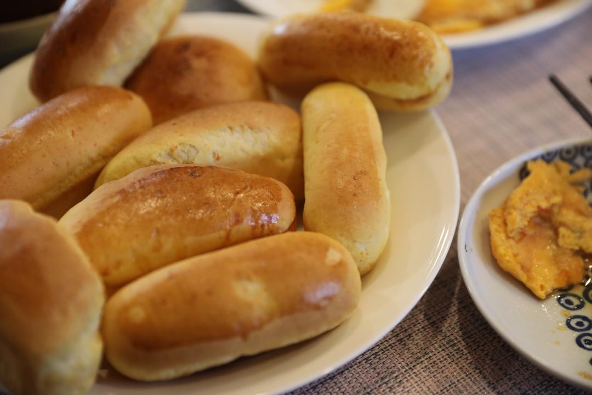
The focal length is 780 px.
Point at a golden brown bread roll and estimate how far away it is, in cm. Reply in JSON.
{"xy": [229, 306], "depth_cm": 34.1}
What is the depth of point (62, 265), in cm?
33.5
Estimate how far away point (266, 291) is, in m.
0.347
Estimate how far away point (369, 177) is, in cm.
40.7
